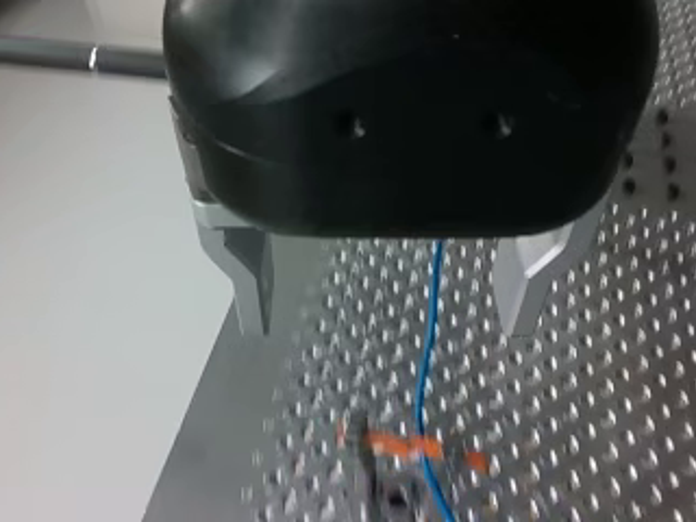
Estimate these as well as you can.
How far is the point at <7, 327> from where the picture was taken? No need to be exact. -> Maybe 0.44 metres.
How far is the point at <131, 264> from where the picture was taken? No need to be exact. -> Maybe 0.47 metres.
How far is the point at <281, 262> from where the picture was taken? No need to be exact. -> Maybe 0.45 metres.
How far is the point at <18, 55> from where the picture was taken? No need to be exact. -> Maybe 0.70 metres.
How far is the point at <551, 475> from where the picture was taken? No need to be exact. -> Maybe 0.34 metres.
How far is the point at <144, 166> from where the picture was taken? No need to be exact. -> Maybe 0.56 metres.
